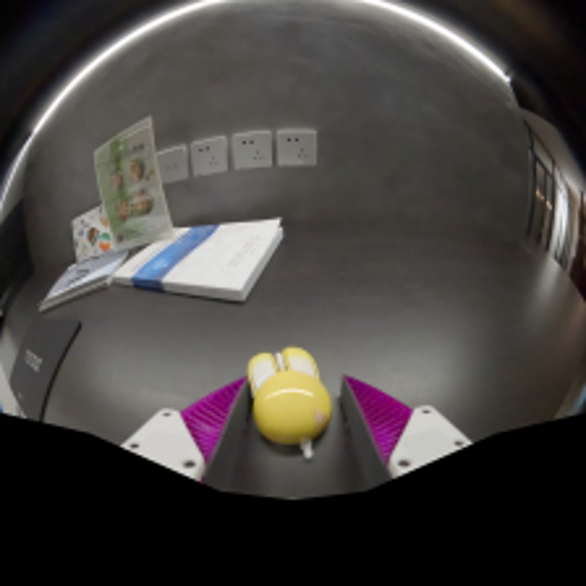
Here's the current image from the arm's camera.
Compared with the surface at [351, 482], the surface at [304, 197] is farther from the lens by thirty-nine centimetres.
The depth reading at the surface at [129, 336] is twenty-five centimetres.
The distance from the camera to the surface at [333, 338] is twenty-five centimetres.
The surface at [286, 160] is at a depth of forty-six centimetres.
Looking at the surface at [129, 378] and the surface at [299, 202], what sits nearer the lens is the surface at [129, 378].
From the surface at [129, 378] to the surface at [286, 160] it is fifty centimetres.
